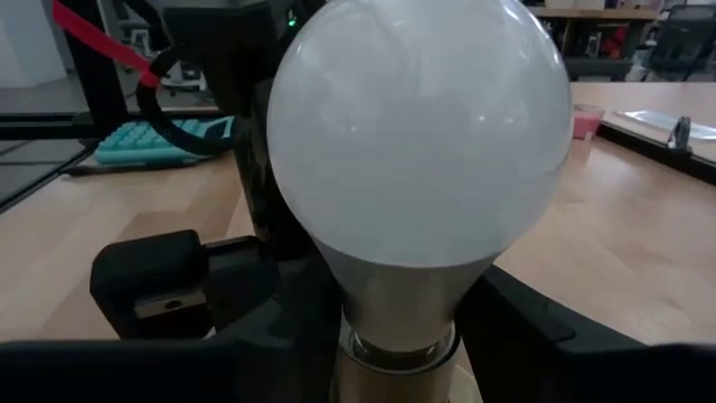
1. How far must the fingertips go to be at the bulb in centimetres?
6.4
